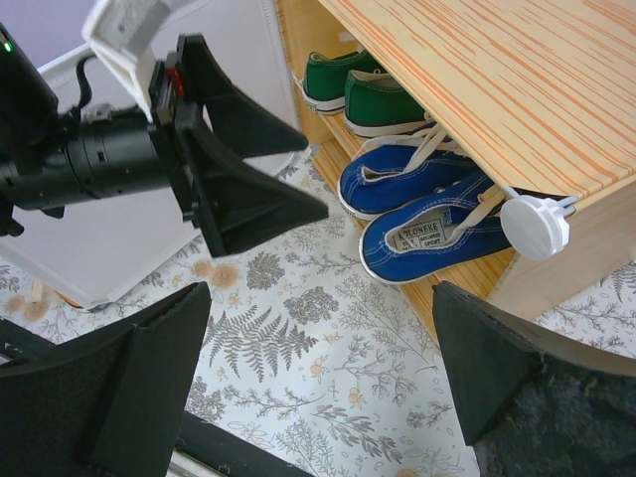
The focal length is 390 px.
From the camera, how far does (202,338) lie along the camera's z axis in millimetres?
141

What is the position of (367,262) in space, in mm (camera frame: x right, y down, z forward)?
(39, 17, 333)

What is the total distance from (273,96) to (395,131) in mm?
185

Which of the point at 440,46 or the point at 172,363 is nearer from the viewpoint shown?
the point at 172,363

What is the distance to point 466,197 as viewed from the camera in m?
0.321

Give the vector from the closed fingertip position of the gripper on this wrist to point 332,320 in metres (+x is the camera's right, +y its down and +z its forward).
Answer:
(0.015, 0.085, 0.371)

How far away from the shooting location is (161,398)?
0.344ft

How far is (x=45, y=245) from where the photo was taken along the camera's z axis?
42.4cm

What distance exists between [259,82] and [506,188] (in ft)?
1.258

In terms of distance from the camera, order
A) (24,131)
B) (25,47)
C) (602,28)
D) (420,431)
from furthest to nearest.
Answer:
(25,47)
(420,431)
(602,28)
(24,131)

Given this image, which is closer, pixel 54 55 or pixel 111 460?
pixel 111 460

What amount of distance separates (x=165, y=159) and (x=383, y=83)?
0.290 metres

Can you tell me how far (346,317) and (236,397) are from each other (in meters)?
0.173

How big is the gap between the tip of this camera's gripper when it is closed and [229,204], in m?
0.121

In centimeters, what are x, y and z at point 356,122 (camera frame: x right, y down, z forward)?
(4.1, -14.2, 45.8)

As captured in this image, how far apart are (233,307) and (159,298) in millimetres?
115

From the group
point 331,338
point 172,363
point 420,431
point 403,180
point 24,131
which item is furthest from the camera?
point 331,338

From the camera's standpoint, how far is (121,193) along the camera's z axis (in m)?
0.260

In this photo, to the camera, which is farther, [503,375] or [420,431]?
[420,431]

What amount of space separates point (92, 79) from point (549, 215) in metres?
0.391

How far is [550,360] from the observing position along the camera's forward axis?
74 mm

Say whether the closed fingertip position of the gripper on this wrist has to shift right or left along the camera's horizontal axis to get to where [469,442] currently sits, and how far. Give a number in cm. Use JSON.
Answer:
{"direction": "right", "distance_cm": 4.4}

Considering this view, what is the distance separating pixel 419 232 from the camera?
1.073 ft

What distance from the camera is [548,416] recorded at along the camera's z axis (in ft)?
0.238

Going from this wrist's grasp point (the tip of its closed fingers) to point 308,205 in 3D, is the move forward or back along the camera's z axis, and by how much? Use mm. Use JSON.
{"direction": "forward", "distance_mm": 115}

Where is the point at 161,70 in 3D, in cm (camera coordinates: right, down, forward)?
(-10.0, -10.8, 24.0)

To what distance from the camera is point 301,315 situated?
0.529 metres
